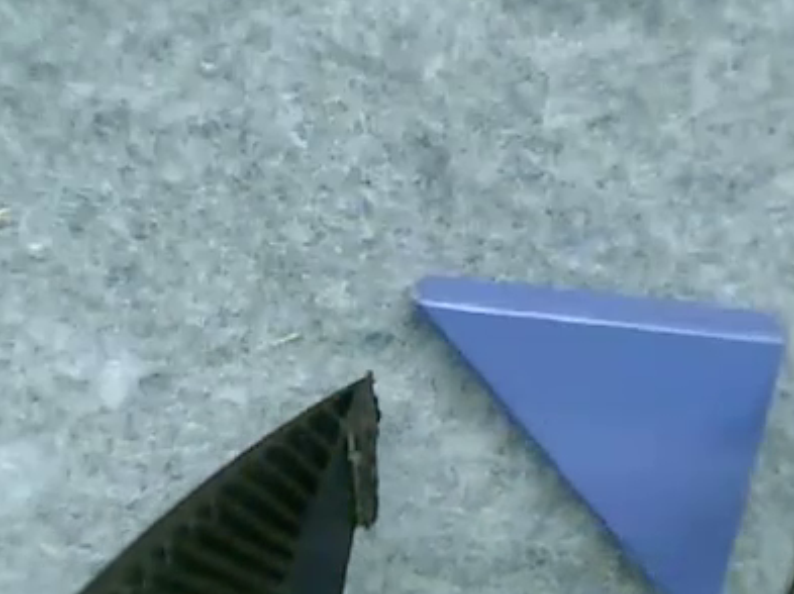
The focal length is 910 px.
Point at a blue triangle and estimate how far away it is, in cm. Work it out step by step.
Pixel: (621, 405)
Endpoints: (555, 464), (737, 309)
Apparent size = sqrt((737 - 555)^2 + (464 - 309)^2) = 239 px
Physical size ≈ 3.1 cm
Depth = focal length * physical size / apparent size = 910 * 3.1 / 239 = 11.8 cm
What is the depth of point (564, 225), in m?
0.118
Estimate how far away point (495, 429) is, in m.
0.127
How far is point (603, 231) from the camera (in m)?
0.118
